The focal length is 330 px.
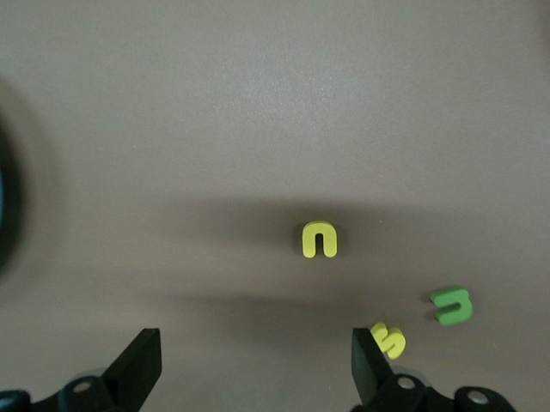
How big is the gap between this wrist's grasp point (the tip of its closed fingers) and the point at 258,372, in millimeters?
111

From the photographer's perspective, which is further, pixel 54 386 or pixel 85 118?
pixel 54 386

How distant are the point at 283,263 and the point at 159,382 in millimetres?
140

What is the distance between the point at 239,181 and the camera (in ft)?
0.759

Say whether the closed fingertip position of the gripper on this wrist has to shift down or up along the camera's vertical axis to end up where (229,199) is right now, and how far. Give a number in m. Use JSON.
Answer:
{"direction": "up", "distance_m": 0.069}

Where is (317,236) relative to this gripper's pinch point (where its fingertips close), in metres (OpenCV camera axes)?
(0.038, -0.043, 0.071)

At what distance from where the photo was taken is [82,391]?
0.101 m

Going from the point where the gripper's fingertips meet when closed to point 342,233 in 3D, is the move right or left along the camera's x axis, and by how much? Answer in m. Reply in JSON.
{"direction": "right", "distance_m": 0.056}

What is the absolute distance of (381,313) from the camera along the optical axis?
24.2 cm

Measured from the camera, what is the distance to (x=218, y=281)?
0.245 metres

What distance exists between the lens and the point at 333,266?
23.8 centimetres

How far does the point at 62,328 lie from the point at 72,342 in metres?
0.014

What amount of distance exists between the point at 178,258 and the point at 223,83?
12.7cm

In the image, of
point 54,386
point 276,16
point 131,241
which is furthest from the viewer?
point 54,386

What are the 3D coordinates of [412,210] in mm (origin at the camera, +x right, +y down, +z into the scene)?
(92, 1, 228)

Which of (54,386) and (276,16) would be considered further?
(54,386)

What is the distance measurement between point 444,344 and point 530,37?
0.698ft

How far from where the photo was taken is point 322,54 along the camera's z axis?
21.4cm

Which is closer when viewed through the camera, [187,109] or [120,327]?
[187,109]

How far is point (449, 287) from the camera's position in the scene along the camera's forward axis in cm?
23.6

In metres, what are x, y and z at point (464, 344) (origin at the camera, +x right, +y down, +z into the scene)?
(0.137, 0.099, 0.242)

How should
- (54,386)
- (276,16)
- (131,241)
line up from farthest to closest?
(54,386)
(131,241)
(276,16)

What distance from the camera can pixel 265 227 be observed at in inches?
9.28

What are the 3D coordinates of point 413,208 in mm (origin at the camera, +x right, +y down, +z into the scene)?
(93, -1, 228)

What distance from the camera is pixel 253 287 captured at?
9.60 inches

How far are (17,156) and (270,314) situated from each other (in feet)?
0.705

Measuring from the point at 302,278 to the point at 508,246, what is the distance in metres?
0.145
